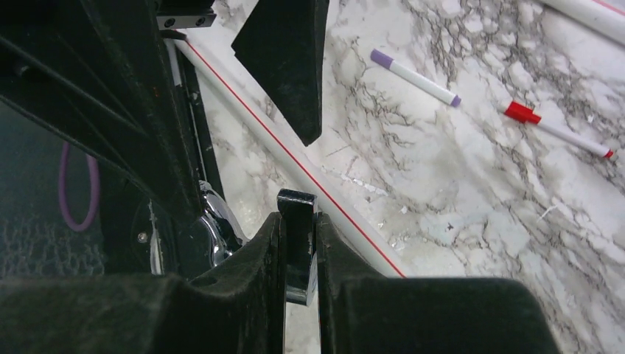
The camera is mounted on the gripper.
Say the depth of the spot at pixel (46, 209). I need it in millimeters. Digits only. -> 378
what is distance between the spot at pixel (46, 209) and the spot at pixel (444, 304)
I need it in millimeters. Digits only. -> 481
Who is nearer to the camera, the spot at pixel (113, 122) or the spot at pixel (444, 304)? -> spot at pixel (444, 304)
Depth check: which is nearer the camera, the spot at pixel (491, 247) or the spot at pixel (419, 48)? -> spot at pixel (491, 247)
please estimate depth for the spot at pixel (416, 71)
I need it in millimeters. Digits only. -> 387
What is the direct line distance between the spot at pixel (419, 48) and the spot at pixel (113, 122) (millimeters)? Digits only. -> 383
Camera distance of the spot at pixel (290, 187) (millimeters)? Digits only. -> 351
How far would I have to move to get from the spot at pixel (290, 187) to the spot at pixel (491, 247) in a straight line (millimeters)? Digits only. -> 208
